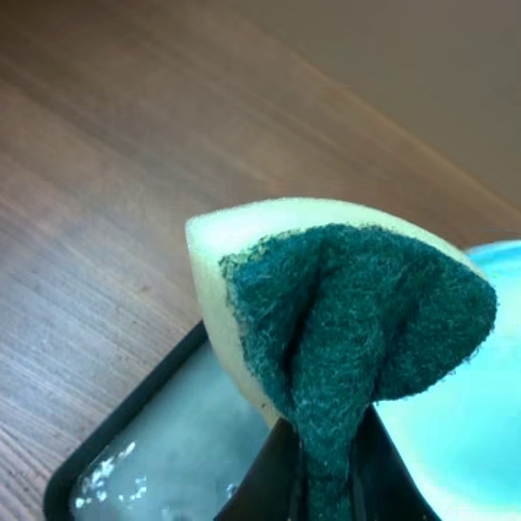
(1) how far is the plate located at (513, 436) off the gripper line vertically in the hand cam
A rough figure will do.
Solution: 147 mm down
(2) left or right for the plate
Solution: Right
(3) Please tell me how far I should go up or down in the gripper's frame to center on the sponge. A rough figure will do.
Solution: 32 mm up
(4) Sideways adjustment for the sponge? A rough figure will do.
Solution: 4 mm right
